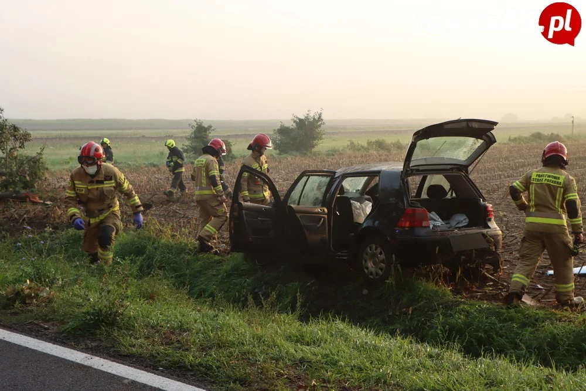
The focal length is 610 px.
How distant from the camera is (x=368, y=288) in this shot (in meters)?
7.49

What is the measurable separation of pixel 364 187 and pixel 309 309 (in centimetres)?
200

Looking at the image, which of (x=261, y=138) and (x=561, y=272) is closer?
(x=561, y=272)

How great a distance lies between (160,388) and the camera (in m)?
4.32

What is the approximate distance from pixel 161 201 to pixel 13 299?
9521 mm

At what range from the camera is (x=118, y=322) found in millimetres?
5664

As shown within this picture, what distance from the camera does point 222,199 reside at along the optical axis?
34.5 feet

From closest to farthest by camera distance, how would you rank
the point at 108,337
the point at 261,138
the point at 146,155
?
1. the point at 108,337
2. the point at 261,138
3. the point at 146,155

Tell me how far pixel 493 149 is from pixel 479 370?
31837 millimetres

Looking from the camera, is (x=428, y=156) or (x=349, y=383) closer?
(x=349, y=383)

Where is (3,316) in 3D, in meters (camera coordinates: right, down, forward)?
(-2.93, 1.23, 6.22)

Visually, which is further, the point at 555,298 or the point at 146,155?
the point at 146,155

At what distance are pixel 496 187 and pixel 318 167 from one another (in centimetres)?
944

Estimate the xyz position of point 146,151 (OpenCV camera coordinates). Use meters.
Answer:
(-11.94, -3.58, 49.88)

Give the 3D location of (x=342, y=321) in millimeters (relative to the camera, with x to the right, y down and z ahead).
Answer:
(578, 1472, 7160)

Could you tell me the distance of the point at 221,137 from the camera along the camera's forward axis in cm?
7800

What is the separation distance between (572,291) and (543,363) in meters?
1.49

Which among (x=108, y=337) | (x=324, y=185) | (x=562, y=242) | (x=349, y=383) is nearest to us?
(x=349, y=383)

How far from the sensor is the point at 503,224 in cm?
1091

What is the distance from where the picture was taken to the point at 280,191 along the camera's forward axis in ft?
56.7

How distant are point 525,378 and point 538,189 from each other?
10.2 ft

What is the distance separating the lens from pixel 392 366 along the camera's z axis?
14.9 feet

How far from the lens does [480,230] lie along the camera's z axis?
289 inches
